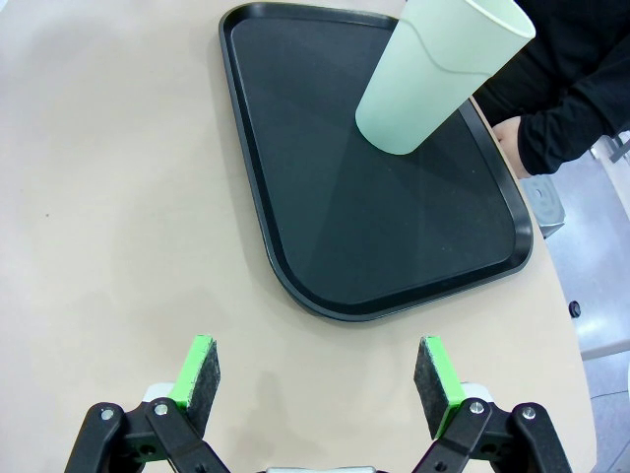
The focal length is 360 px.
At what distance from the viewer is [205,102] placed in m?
0.279

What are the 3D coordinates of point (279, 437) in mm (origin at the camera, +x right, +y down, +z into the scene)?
(-24, 122, 203)

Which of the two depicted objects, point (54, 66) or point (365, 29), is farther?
point (365, 29)

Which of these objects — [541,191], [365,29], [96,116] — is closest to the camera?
[96,116]

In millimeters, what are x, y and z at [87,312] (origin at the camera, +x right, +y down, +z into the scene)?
(-150, 44, 196)

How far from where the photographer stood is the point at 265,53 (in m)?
0.315

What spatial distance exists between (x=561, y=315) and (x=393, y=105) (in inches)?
10.66

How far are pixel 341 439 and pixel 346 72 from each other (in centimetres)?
33.0

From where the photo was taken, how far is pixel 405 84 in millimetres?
236

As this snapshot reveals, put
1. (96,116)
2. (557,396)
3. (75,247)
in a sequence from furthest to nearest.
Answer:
(557,396), (96,116), (75,247)

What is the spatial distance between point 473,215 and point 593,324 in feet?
5.907

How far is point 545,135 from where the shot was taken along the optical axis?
41.9cm

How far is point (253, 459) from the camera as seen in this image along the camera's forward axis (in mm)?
193

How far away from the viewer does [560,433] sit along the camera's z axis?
254mm

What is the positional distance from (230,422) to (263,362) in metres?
0.045

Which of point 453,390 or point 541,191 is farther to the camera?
point 541,191

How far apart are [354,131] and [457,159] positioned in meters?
0.111

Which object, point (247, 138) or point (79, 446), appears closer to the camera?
point (79, 446)

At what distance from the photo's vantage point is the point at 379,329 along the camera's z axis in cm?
24.7

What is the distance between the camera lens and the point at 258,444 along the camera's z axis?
0.197 meters

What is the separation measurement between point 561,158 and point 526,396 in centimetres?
36.2

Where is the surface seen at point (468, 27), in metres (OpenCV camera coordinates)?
(0.091, -0.130, 0.171)

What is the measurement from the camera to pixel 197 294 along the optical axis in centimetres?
22.3
